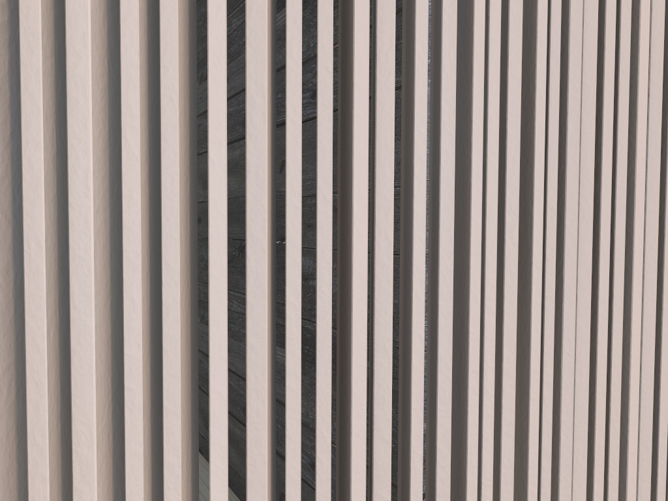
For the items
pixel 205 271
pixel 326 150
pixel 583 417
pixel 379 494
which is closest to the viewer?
pixel 326 150

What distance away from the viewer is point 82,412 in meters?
0.37

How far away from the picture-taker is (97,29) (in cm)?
37

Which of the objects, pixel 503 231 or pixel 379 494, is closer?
pixel 379 494

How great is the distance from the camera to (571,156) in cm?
60

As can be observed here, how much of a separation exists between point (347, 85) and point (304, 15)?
3.92 feet

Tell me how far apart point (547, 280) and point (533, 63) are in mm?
216

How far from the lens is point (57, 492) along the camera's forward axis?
377 mm

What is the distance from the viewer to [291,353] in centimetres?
45

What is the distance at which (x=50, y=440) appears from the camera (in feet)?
1.20

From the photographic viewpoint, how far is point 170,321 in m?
0.40

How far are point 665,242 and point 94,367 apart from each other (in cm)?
63

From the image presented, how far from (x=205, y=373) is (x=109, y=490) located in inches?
81.9

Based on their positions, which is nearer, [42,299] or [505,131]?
[42,299]

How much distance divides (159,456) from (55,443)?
9cm

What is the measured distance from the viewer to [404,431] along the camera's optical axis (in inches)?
21.1

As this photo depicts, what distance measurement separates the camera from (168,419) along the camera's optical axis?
0.40 m

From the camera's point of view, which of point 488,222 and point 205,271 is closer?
point 488,222

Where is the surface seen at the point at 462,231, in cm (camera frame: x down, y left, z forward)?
(-2, -12, 55)

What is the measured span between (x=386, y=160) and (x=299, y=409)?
0.21m

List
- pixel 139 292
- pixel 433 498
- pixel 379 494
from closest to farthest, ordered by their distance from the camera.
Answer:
pixel 139 292 → pixel 379 494 → pixel 433 498

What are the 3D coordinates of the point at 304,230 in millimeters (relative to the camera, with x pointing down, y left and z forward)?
(-55, 80, 1592)

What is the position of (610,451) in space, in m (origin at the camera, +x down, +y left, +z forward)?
(0.23, -0.31, 0.65)
